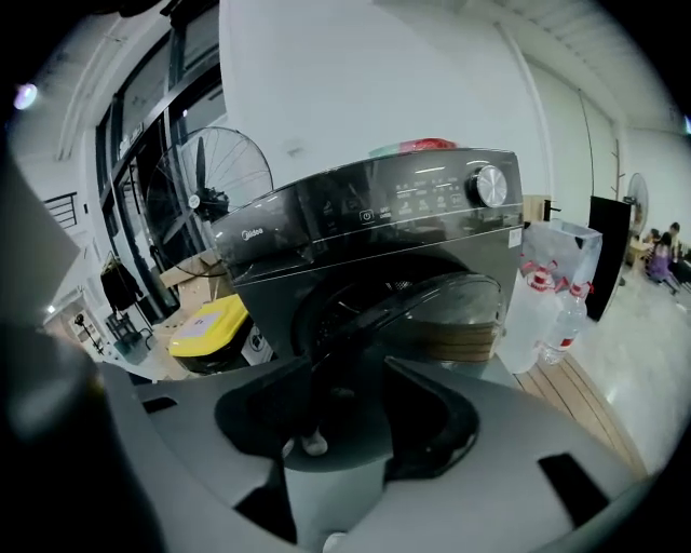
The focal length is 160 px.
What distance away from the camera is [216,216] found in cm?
67.4

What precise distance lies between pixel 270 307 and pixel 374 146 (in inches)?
37.29

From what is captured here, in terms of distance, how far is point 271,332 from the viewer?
0.341 m

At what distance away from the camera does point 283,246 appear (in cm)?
24.5

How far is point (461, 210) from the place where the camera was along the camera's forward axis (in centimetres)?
19.9

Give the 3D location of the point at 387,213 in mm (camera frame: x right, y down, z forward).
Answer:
(55, -89, 208)

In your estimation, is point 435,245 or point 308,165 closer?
point 435,245

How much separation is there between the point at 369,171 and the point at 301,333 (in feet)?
1.056

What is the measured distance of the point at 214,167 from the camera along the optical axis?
0.593 metres

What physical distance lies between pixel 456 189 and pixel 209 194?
971mm

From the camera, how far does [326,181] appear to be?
0.652 ft

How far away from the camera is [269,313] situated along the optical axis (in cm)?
31.3

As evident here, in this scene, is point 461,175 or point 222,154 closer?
point 461,175

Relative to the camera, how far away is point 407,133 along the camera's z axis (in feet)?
2.285

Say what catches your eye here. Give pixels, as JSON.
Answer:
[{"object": "glass door", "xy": [442, 304]}]

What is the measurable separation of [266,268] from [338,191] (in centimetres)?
17.5

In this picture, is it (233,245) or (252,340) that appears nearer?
(233,245)

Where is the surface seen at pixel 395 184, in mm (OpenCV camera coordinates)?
(66, -125, 193)
